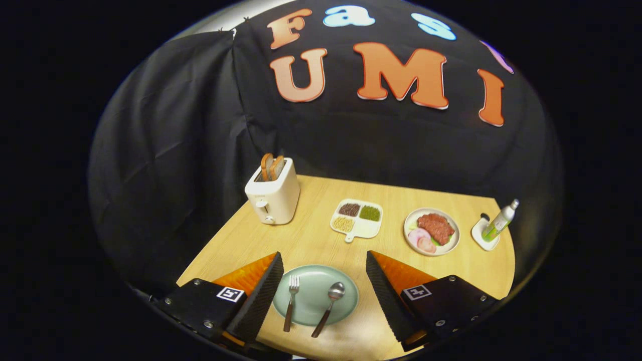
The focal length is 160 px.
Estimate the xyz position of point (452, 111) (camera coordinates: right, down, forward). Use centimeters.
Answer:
(47.6, -32.3, 40.6)

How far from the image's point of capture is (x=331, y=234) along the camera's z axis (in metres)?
0.508

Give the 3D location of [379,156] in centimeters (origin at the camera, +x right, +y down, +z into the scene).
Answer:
(24.0, -15.5, 68.3)

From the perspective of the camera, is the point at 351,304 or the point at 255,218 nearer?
the point at 351,304

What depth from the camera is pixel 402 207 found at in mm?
567

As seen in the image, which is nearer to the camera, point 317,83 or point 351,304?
point 351,304

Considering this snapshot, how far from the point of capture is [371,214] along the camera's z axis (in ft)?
1.790

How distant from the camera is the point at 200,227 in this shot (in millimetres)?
759

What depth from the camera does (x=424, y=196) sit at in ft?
1.957

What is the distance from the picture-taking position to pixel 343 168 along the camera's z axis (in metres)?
0.808

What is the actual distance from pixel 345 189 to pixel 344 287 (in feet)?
1.537

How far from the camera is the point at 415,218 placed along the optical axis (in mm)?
493

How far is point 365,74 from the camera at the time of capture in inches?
18.30

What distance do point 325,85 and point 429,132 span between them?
0.470 metres

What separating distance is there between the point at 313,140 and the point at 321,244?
1.825 feet

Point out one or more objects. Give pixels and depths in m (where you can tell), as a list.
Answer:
- spoon (329, 307): 0.288 m
- green-and-white bottle (499, 220)
- pale green plate (313, 286): 0.345 m
- white toaster (273, 193): 0.462 m
- fork (291, 301): 0.298 m

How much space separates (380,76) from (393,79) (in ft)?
0.166
